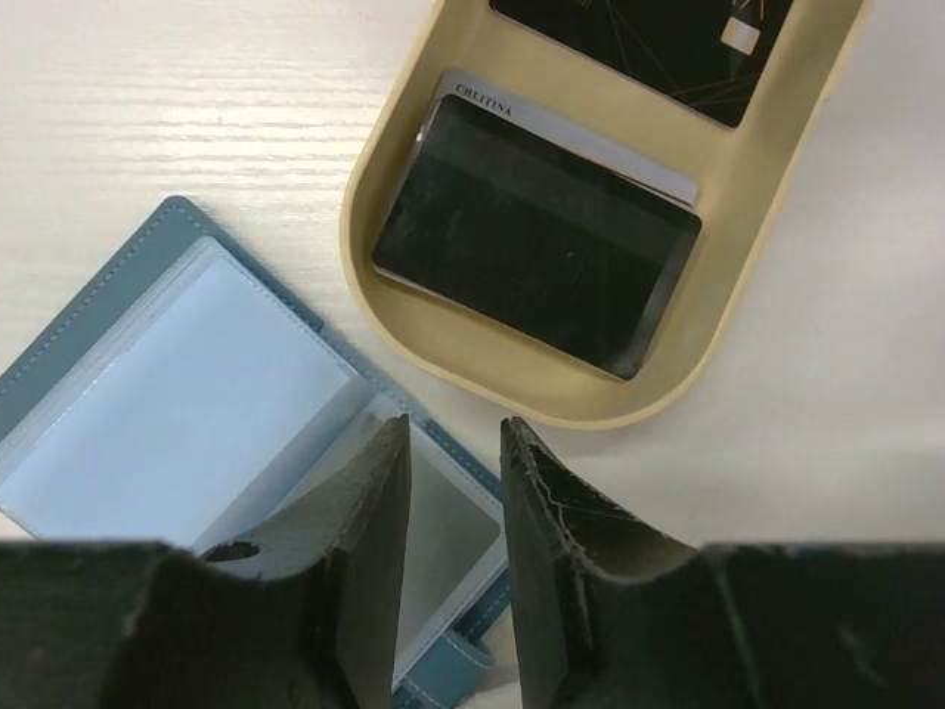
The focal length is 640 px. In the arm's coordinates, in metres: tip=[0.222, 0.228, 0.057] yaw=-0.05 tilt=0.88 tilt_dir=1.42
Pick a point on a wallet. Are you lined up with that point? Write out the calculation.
Wallet: pixel (188, 399)
Spot straight below the gripper: (437, 407)
Gap right in the picture ≈ -0.073 m
Gap up in the picture ≈ 0.004 m
Picture right, in the arm's axes = (cos(yaw), sin(yaw)) = (cos(-0.05), sin(-0.05)) = (0.999, -0.050)
Picture up, in the arm's axes = (-sin(yaw), cos(yaw)) = (0.050, 0.999)
Move = gap right × picture right + gap up × picture up = -0.073 × (0.999, -0.050) + 0.004 × (0.050, 0.999) = (-0.073, 0.008) m
Target = tip + move = (0.222, 0.228) + (-0.073, 0.008) = (0.149, 0.236) m
Distance to move = √((-0.073)² + 0.008²) = 0.073 m
Lined up (within 0.02 m)? 0.073 ≥ 0.02, so no
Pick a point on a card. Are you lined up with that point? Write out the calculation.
Card: pixel (687, 45)
Spot straight below the gripper: (437, 407)
Gap right in the picture ≈ 0.077 m
Gap up in the picture ≈ 0.111 m
Picture right, in the arm's axes = (cos(yaw), sin(yaw)) = (cos(-0.05), sin(-0.05)) = (0.999, -0.050)
Picture up, in the arm's axes = (-sin(yaw), cos(yaw)) = (0.050, 0.999)
Move = gap right × picture right + gap up × picture up = 0.077 × (0.999, -0.050) + 0.111 × (0.050, 0.999) = (0.082, 0.107) m
Target = tip + move = (0.222, 0.228) + (0.082, 0.107) = (0.304, 0.335) m
Distance to move = √(0.082² + 0.107²) = 0.135 m
Lined up (within 0.02 m)? 0.135 ≥ 0.02, so no
